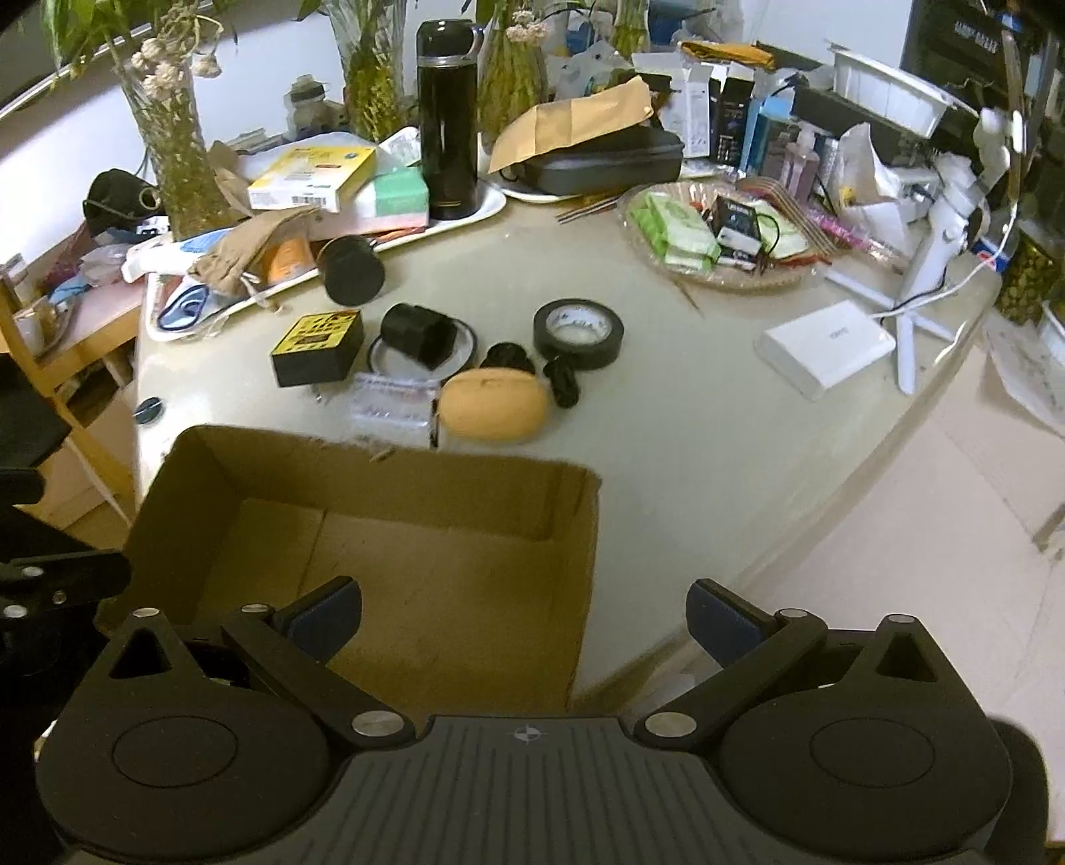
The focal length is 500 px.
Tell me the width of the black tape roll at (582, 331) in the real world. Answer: roughly 71 mm
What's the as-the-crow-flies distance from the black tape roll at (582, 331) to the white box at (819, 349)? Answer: roughly 214 mm
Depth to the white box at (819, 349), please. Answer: roughly 379 mm
